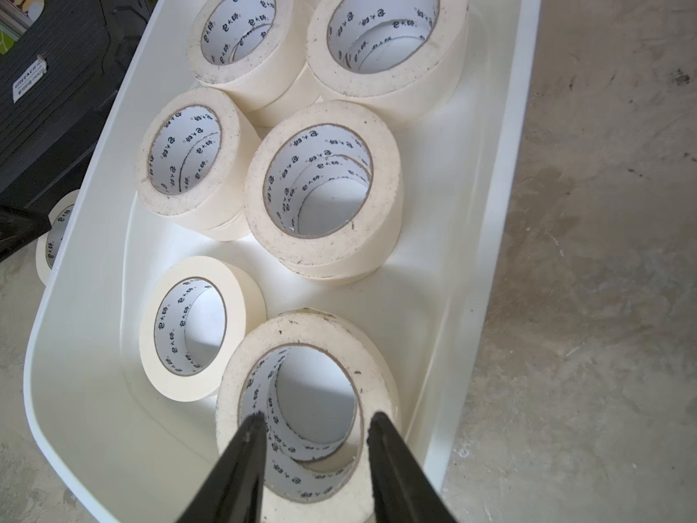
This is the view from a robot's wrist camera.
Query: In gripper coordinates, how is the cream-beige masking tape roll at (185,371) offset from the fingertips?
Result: 11.5 centimetres left / 11.0 centimetres down / 13.0 centimetres forward
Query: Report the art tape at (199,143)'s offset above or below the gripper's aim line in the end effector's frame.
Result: 5.4 centimetres up
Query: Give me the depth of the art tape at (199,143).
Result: approximately 30.8 centimetres
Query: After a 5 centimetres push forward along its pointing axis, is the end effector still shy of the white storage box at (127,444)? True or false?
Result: true
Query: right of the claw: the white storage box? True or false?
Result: false
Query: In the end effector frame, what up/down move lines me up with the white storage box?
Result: 14.8 centimetres down
